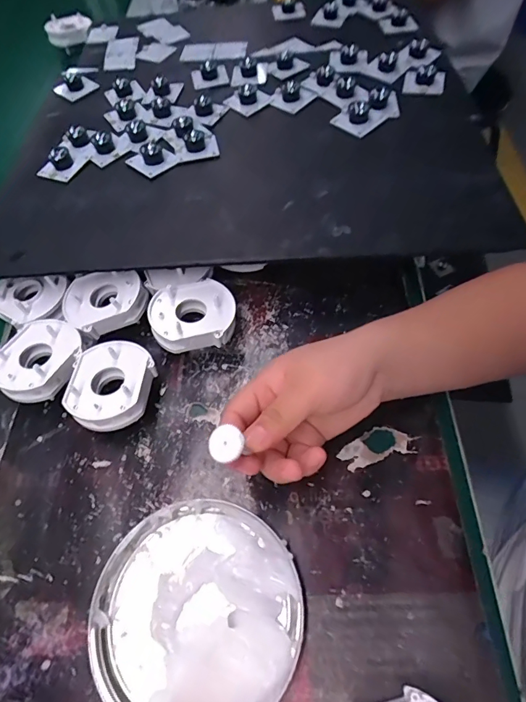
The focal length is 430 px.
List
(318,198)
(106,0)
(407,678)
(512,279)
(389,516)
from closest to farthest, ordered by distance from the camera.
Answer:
1. (407,678)
2. (389,516)
3. (512,279)
4. (318,198)
5. (106,0)

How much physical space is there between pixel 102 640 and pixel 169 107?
517 millimetres

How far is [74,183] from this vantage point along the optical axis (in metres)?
0.430

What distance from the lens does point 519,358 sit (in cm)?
31.8

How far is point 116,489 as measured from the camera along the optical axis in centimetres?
31.6

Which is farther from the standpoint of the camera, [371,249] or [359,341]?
[371,249]

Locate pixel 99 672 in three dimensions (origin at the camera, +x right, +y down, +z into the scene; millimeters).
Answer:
(-97, 190, 253)

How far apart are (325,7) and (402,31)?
123 millimetres

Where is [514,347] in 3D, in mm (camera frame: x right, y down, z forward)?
(187, -3, 317)

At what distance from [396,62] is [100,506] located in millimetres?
576

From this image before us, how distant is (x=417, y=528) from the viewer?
28.7 centimetres

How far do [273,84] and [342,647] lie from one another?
22.06 inches

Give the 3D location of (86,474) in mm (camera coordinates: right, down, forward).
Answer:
(-134, 93, 323)

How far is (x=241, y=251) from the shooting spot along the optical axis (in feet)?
1.167

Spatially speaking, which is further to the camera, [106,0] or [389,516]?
[106,0]

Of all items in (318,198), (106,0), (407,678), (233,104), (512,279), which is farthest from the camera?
(106,0)

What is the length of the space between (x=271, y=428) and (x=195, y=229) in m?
0.204

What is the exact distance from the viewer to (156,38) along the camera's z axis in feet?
2.052

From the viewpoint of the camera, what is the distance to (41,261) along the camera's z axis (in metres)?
0.370

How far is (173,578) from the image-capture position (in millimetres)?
282

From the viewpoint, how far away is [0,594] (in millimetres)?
285

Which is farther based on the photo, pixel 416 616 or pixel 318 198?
pixel 318 198

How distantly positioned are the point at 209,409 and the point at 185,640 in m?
0.154
